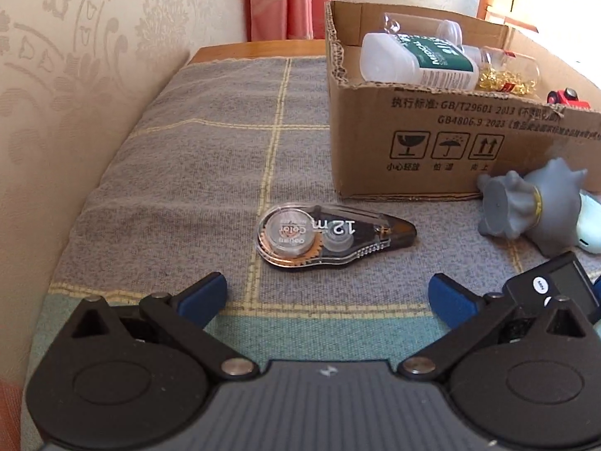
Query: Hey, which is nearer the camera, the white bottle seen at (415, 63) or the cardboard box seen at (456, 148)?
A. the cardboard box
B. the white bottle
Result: A
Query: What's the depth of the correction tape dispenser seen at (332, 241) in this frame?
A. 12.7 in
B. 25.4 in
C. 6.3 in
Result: C
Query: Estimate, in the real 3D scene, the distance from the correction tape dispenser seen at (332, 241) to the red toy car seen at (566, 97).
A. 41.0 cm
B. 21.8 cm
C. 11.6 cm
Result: B
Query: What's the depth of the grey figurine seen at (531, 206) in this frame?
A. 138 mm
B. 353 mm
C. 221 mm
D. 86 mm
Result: A
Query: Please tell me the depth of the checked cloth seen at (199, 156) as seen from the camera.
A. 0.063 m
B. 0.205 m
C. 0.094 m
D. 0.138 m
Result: B
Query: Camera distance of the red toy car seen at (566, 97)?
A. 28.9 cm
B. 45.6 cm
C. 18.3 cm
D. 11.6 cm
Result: C
